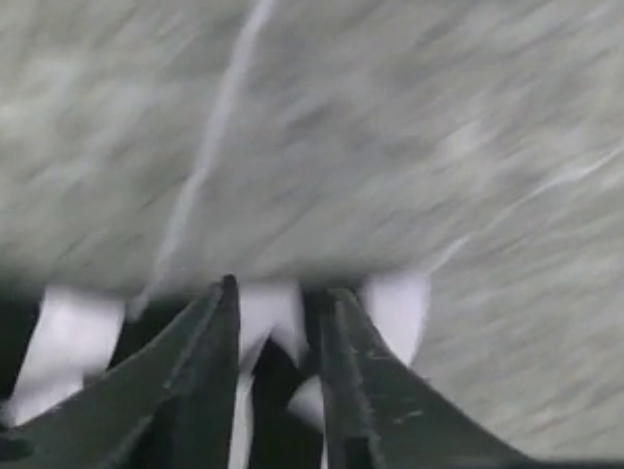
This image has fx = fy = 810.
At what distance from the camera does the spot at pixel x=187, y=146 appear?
19.4 cm
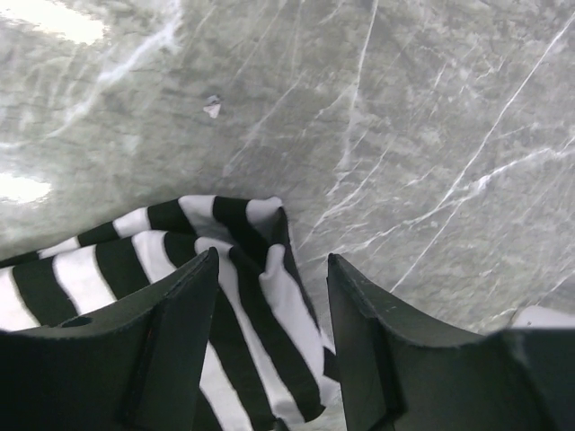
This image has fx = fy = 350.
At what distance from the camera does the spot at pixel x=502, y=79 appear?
26.4 cm
